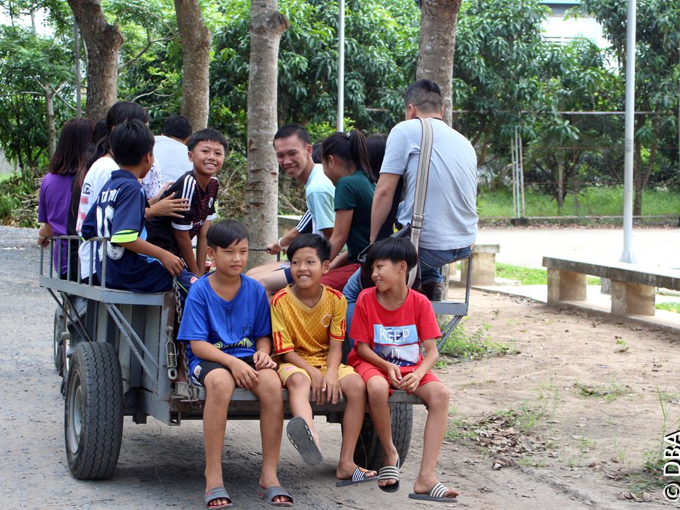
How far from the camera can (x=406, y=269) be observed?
4.39 m

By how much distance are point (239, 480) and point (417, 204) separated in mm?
1741

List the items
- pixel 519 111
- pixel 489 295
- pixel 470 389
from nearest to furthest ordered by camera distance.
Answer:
pixel 470 389, pixel 489 295, pixel 519 111

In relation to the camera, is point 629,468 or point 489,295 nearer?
point 629,468

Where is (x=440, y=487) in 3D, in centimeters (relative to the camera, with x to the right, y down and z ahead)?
(45, 104, 409)

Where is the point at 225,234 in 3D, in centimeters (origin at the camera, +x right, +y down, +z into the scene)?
(-54, -10, 430)

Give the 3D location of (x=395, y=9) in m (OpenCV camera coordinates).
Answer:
(1.68, -7.50, 27.69)

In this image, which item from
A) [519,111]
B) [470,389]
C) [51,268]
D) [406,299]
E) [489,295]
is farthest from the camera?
[519,111]

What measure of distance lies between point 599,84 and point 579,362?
18.5 m

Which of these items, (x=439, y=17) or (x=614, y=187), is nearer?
(x=439, y=17)

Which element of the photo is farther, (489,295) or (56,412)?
(489,295)

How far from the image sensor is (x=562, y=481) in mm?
5027

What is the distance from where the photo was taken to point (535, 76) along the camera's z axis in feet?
80.6

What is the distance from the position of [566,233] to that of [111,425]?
19.5m

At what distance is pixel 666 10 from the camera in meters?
24.6

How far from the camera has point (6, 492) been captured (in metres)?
4.56

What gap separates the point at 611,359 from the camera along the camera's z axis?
827 cm

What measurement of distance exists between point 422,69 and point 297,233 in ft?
11.0

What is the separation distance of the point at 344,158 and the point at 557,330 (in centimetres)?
543

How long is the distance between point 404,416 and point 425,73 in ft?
14.3

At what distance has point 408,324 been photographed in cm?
439

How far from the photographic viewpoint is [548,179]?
25.4 m

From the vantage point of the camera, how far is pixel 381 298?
14.5 ft
